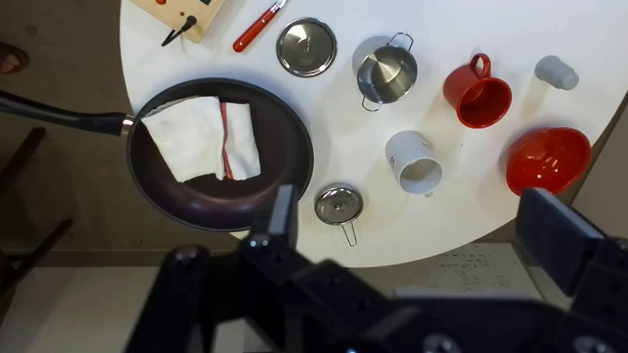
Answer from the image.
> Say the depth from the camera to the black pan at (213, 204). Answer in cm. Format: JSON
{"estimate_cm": 78.5}
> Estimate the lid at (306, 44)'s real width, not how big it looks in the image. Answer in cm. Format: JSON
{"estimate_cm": 9.7}
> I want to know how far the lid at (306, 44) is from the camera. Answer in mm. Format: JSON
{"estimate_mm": 651}
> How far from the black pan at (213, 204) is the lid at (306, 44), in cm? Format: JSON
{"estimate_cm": 35.9}
